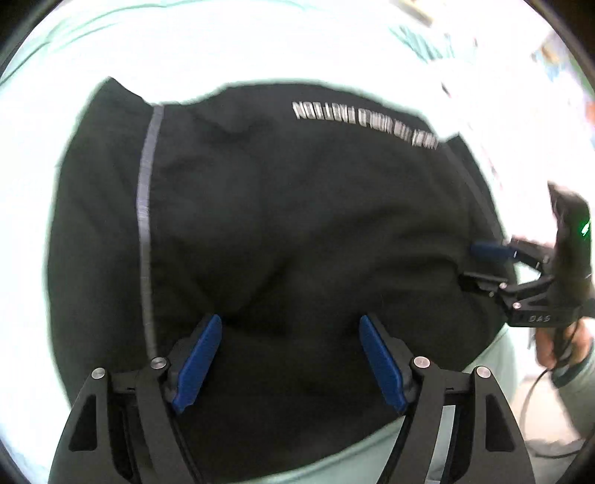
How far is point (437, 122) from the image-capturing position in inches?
14.50

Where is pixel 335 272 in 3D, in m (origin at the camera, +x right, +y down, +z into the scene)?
(0.025, 0.011, 0.137)

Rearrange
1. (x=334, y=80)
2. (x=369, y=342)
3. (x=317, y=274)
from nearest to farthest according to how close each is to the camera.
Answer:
(x=369, y=342) → (x=317, y=274) → (x=334, y=80)

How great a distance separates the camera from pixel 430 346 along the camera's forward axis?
13.7 cm

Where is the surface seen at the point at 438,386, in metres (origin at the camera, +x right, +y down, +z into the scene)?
(0.050, 0.046, 0.059)

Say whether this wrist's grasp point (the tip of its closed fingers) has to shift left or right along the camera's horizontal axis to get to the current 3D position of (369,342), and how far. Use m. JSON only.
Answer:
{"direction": "right", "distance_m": 0.038}

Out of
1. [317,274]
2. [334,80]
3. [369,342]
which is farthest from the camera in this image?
[334,80]

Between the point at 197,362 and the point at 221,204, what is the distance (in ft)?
0.30

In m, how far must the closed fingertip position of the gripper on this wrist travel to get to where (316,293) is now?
0.02

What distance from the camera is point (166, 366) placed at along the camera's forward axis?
6.9 centimetres

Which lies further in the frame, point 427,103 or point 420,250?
point 427,103

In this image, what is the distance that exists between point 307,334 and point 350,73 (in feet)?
1.48

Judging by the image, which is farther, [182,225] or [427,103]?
[427,103]

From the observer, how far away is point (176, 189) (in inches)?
5.30

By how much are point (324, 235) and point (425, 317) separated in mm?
94

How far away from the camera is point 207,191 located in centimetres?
13.8

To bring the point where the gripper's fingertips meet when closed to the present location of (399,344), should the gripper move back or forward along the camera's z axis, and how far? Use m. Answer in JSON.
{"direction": "back", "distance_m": 0.041}

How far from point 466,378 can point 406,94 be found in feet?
1.73

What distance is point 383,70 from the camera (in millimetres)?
376

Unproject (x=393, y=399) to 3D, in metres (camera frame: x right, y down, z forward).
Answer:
(0.037, 0.054, 0.068)

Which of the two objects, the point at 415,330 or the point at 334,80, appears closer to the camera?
the point at 415,330

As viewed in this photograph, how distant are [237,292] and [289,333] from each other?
3.8cm

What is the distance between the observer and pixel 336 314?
5.27 inches

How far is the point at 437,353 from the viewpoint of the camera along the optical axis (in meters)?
0.14

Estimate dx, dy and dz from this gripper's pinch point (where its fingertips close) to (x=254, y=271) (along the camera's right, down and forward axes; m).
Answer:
(-0.022, -0.025, 0.003)

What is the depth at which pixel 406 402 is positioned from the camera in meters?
0.06

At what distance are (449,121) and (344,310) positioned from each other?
1.831 feet
